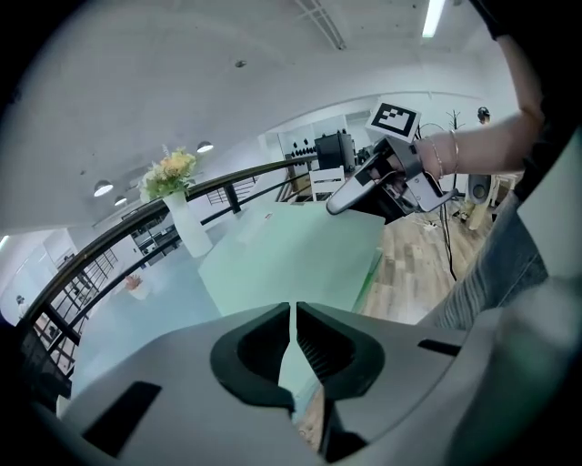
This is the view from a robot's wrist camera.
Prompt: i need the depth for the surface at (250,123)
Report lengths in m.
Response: Seen from the camera, the surface at (250,123) lies at a depth of 3.237 metres.

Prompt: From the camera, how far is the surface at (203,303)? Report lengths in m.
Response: The depth of the surface at (203,303) is 0.244 metres.

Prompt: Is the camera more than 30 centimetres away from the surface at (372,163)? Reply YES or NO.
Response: NO

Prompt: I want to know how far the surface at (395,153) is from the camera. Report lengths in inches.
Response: The depth of the surface at (395,153) is 5.0 inches.

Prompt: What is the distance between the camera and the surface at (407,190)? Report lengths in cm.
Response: The surface at (407,190) appears at a camera distance of 14.3 centimetres.

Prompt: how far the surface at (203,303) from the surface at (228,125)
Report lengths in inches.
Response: The surface at (228,125) lies at a distance from the surface at (203,303) of about 188.7 inches.

